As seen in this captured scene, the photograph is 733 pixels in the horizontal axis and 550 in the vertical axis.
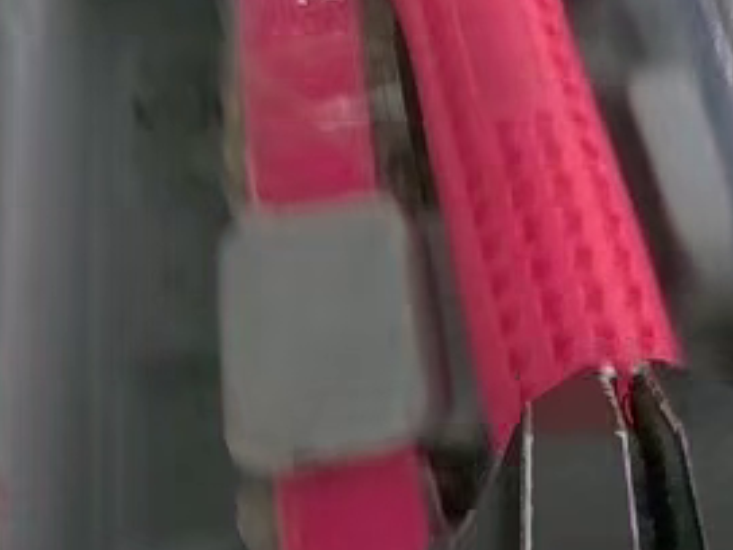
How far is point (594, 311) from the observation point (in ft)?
0.355

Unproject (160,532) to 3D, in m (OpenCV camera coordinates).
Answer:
(-0.023, 0.029, 0.120)

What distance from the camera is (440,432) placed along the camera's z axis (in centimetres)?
11.3

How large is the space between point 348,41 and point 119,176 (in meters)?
0.035

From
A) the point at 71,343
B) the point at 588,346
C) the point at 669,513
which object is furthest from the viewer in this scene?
the point at 71,343

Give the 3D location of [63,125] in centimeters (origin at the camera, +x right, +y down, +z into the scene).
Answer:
(-3.9, -1.9, 14.6)

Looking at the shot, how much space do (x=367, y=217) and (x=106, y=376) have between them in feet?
0.120

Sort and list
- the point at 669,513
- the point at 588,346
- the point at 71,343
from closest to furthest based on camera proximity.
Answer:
the point at 669,513
the point at 588,346
the point at 71,343

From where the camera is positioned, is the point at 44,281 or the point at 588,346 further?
the point at 44,281

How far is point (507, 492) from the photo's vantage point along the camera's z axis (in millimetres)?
70

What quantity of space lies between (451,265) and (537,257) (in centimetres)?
1.3

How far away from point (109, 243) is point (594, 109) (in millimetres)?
63

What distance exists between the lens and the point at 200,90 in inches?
5.87

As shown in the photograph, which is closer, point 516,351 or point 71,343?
point 516,351

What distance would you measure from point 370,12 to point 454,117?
24mm

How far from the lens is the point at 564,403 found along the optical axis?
85 millimetres

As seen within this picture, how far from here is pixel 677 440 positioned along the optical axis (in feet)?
0.242

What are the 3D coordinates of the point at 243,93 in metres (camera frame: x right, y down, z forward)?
(-0.015, -0.023, 0.137)

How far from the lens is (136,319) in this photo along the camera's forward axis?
133 mm

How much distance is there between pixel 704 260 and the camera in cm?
12.0

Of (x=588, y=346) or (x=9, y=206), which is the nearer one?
(x=588, y=346)

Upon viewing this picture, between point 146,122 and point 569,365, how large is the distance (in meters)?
0.072

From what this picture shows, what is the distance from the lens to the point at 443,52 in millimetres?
132
